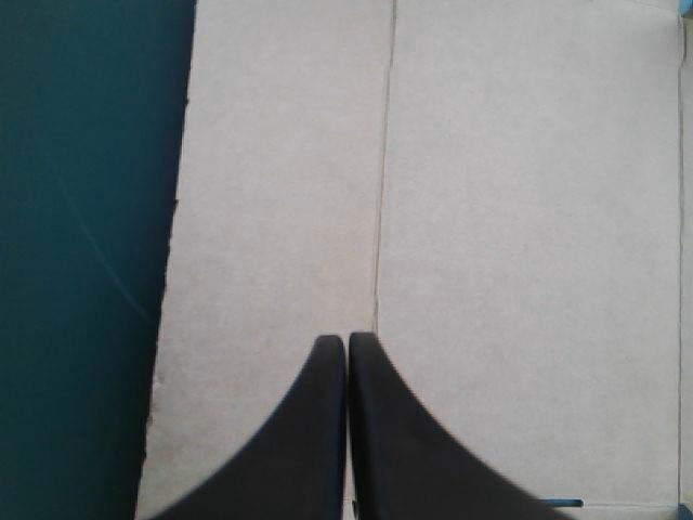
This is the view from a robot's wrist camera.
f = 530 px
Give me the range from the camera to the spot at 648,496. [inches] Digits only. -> 11.5
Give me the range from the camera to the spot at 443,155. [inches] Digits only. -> 10.8
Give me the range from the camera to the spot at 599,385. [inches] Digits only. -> 11.5
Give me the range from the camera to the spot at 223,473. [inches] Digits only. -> 2.7
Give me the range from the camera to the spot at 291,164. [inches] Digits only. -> 10.3
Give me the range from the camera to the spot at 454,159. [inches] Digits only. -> 10.9
